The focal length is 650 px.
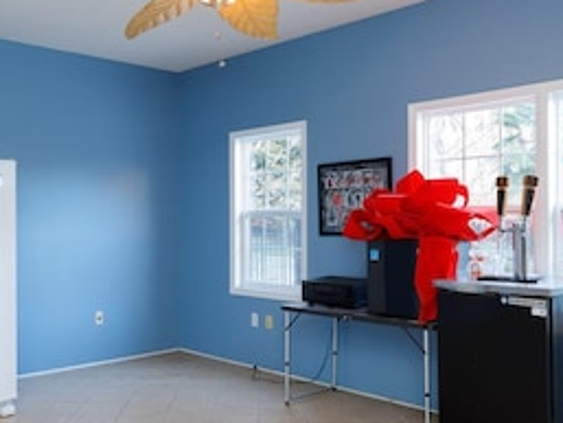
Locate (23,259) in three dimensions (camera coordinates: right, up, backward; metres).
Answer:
(-2.09, -0.39, -4.99)

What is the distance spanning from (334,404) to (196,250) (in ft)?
6.99

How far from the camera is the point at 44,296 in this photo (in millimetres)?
5110

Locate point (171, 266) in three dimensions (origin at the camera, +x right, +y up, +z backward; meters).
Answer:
(-1.07, -0.53, -6.11)

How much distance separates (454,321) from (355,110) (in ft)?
6.09

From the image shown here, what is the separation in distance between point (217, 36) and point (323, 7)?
0.94 metres

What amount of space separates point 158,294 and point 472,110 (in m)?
3.24

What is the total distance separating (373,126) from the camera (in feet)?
15.3

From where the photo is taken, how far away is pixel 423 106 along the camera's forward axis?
438 cm

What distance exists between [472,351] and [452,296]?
0.97 feet

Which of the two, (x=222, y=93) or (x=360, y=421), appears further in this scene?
(x=222, y=93)

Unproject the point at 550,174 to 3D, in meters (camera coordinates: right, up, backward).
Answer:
(1.49, 0.20, -3.84)

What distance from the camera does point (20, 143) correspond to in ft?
16.5

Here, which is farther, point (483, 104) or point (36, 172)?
point (36, 172)

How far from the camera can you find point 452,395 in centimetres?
350

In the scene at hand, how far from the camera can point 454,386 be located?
3.49 meters

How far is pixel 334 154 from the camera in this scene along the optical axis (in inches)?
193

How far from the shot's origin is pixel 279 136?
540 cm

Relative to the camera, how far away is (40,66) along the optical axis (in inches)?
203

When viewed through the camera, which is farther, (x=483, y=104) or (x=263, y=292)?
(x=263, y=292)

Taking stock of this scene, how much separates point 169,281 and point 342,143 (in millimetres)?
2266
